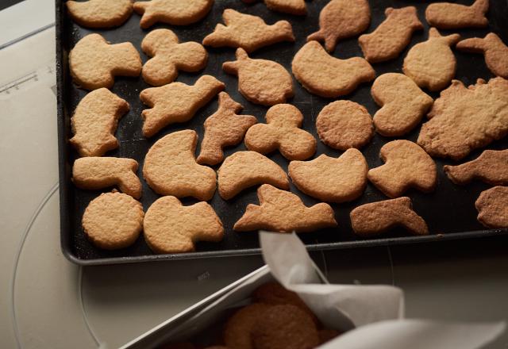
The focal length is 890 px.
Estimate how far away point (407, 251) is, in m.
0.573
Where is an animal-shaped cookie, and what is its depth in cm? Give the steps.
Pixel: (284, 213)
Edge pixels: (245, 211), (334, 216)
Size in pixels = √((334 - 245)² + (216 - 211)²) = 89 px
Actual size ≈ 5.6 cm
Depth = focal length × actual size / size in pixels = 890 × 5.6 / 89 = 56.0 cm
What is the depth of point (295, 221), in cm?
55.8
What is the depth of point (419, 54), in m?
0.638
